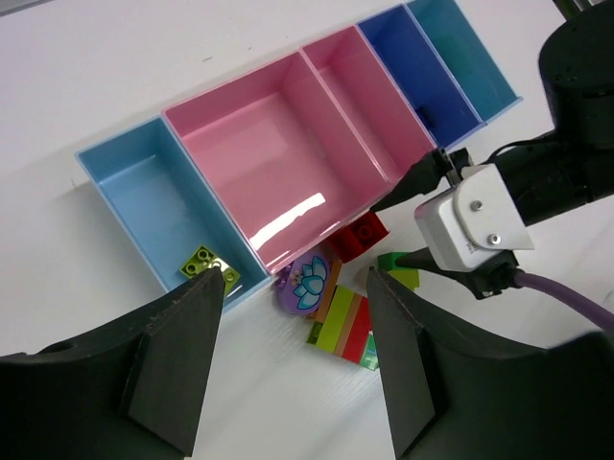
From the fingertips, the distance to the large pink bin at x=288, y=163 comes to 280 mm.
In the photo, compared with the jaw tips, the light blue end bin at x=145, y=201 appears higher.
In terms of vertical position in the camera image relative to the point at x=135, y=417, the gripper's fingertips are further up.
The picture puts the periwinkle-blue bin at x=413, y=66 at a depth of 452 mm.
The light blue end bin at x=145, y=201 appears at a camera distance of 358 mm.
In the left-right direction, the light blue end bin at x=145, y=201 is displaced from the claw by 150 mm left.
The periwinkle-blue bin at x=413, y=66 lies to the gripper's right.
